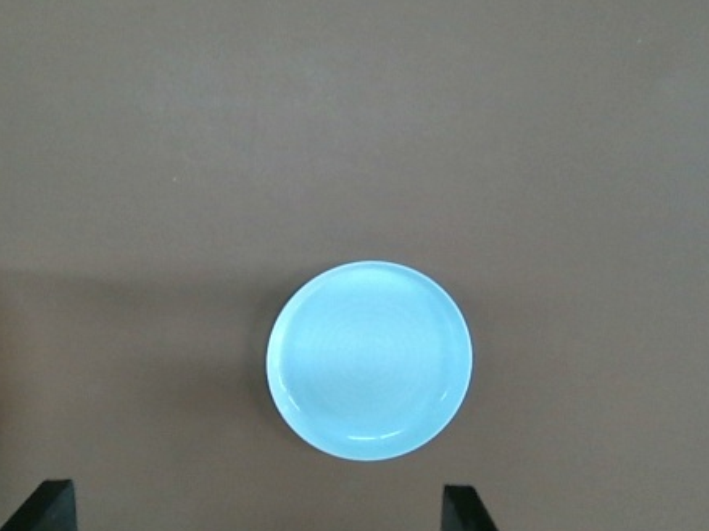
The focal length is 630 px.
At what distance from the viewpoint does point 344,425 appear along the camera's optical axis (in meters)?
0.577

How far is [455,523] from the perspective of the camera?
135 mm

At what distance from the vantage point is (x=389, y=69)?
0.551 metres

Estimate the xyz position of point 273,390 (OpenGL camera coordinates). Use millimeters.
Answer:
(-73, -112, -552)

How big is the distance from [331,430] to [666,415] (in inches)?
12.84

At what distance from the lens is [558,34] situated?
22.27 inches

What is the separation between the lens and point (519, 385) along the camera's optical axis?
601 mm

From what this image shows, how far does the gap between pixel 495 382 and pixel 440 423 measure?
2.62 inches

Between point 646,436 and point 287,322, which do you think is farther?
point 646,436

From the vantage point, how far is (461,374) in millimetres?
579

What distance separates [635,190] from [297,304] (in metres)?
0.327

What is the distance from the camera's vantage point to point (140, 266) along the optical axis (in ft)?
1.788

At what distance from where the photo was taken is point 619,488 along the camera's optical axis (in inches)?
24.63

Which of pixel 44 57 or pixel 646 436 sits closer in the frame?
pixel 44 57

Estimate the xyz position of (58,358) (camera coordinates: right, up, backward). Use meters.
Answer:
(-0.269, -0.084, -0.545)

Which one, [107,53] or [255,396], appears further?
[255,396]

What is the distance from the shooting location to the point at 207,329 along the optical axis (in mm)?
558

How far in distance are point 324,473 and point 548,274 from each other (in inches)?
11.05

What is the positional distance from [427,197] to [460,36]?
0.143 metres

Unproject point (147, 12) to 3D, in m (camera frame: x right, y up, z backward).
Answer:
(-0.177, 0.217, -0.521)

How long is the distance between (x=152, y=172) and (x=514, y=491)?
0.455 metres
